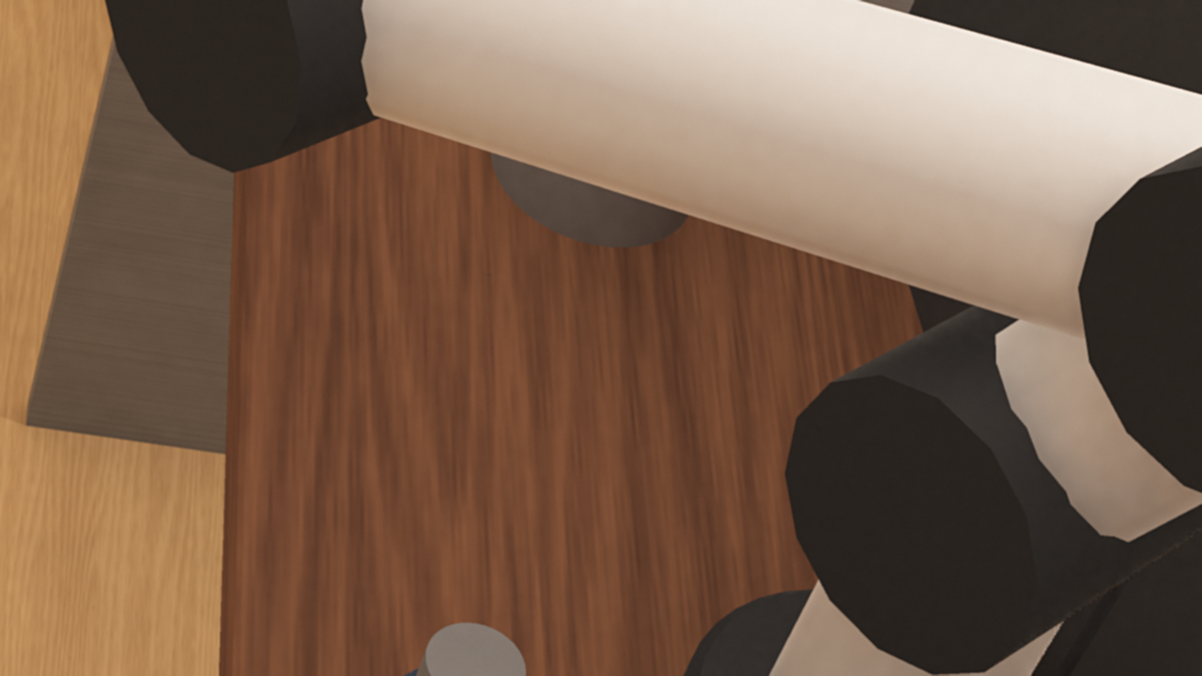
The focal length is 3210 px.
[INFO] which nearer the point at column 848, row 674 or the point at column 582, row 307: the point at column 848, row 674
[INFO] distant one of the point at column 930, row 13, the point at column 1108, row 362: the point at column 930, row 13
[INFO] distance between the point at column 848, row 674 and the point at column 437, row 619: 15.9 cm
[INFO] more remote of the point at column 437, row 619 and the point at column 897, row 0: the point at column 897, row 0
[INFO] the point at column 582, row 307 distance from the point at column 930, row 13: 19.1 cm
